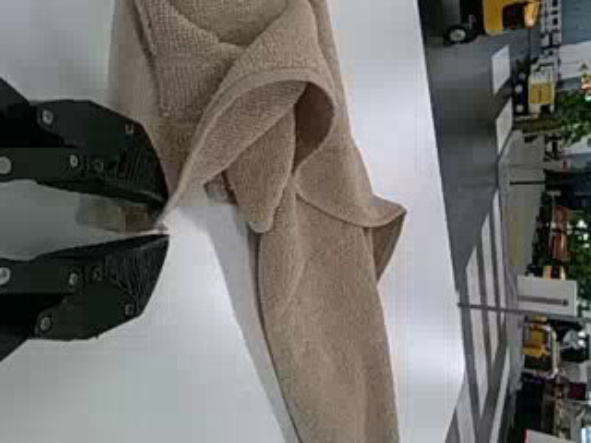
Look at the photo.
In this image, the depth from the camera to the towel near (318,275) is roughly 33 centimetres.
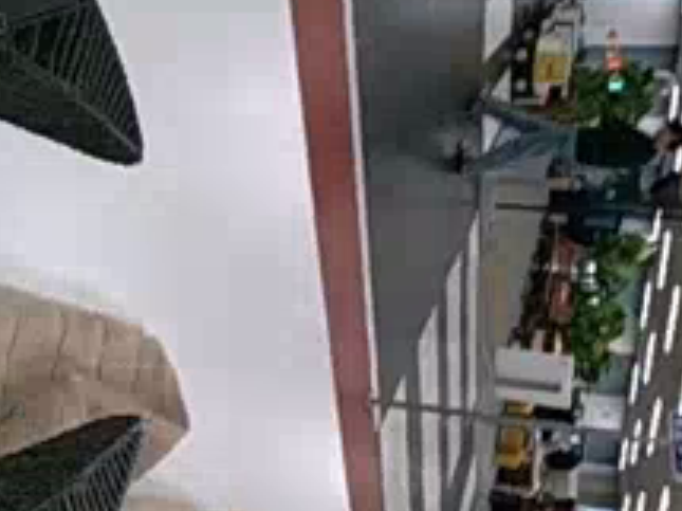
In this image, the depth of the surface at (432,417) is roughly 536 centimetres.
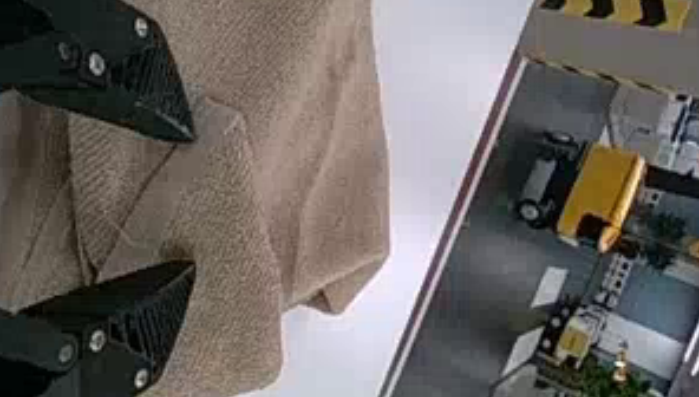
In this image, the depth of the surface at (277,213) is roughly 32 centimetres.
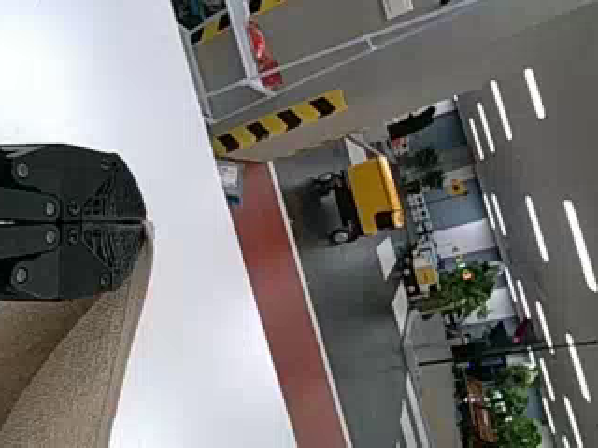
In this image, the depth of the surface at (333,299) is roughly 382 centimetres.
